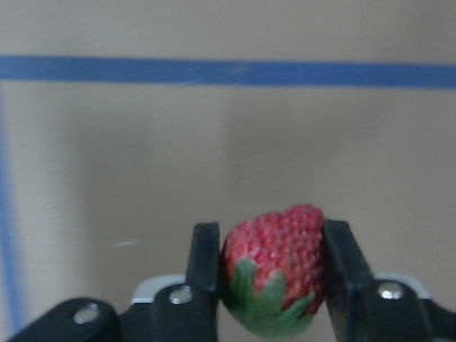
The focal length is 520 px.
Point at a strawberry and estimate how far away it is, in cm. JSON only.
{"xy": [273, 284], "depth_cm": 13.6}
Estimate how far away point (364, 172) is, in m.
0.209
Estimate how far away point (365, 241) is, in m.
0.216
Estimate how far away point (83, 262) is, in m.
0.221
